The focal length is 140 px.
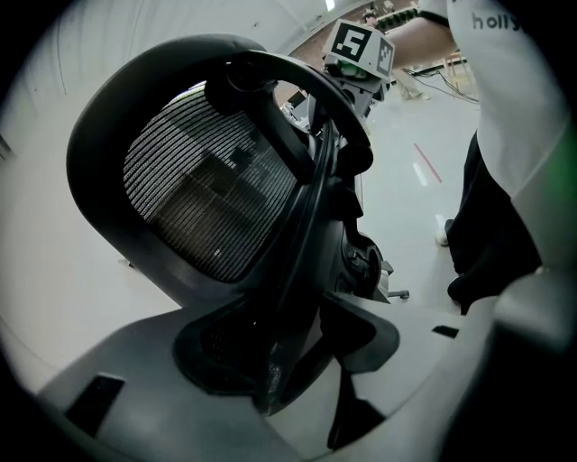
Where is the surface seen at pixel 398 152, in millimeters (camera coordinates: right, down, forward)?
(1321, -902, 1241)

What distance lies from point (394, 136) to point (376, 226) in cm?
144.8

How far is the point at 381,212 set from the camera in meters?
1.129

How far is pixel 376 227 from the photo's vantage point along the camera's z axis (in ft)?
3.626

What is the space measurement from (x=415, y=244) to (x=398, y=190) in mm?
580

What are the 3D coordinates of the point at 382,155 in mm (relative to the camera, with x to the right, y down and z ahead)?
(1201, -927, 1414)

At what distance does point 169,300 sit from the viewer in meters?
0.598

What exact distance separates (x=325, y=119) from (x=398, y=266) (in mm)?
1069

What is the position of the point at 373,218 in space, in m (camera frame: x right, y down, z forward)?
(0.804, -0.089, 1.163)

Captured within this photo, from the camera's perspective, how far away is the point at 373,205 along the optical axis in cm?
122.4

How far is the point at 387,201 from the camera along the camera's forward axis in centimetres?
113.4

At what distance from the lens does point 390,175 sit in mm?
1216

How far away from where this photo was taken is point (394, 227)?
3.220 ft

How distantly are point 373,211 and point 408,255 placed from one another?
1.773 ft

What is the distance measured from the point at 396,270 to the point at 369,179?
3.509 ft

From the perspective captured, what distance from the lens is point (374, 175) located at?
1.372 metres

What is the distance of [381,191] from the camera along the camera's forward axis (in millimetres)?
1223
